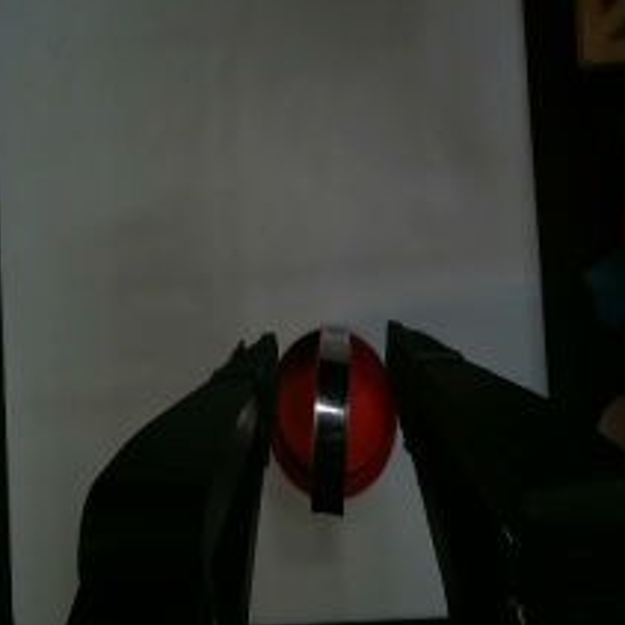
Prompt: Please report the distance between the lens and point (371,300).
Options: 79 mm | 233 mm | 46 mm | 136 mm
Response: 233 mm

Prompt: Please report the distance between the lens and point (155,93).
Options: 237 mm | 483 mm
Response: 237 mm

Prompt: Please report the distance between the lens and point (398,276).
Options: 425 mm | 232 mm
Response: 232 mm

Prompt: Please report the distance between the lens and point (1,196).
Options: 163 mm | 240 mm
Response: 240 mm

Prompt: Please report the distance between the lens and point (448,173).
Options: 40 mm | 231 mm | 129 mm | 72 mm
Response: 231 mm

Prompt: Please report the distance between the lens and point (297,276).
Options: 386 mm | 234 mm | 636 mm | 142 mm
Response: 234 mm

